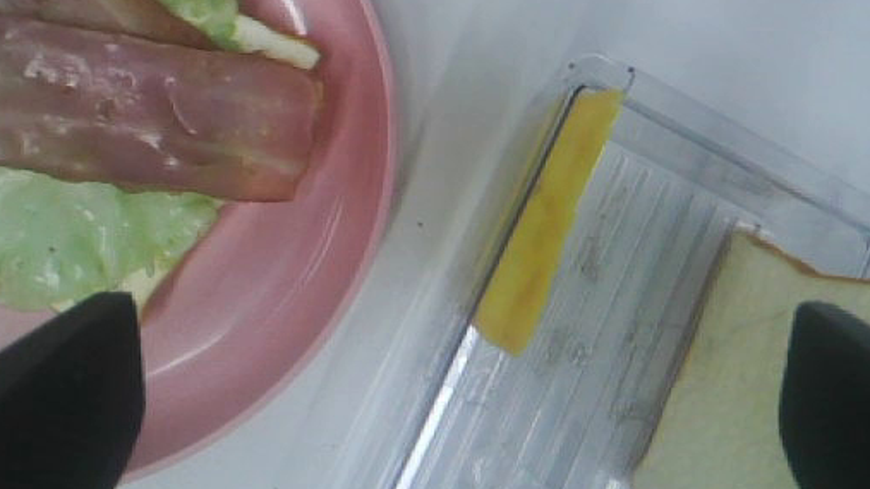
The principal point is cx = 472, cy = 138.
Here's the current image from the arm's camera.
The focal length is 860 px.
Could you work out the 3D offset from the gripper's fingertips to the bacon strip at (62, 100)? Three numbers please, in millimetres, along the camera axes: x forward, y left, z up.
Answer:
(125, 116, 42)
